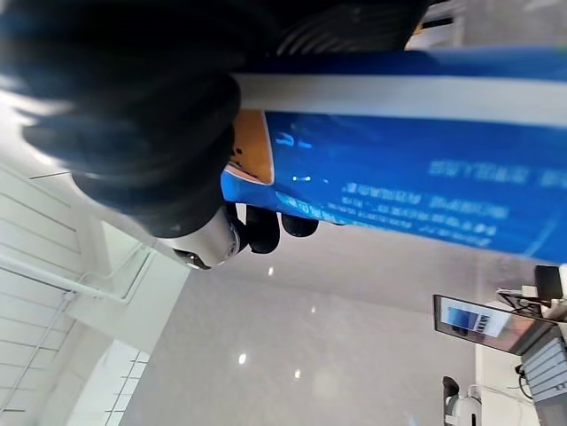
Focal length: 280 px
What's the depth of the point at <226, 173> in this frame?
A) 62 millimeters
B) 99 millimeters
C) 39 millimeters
B

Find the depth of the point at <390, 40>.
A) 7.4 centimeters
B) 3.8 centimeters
A

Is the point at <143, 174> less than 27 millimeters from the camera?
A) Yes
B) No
B

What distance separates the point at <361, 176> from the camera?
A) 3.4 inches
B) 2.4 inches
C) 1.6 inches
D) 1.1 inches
A

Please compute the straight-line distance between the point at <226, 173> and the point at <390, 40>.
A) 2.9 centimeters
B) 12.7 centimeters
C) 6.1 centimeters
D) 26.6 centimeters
C

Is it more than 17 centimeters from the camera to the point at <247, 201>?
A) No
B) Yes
A

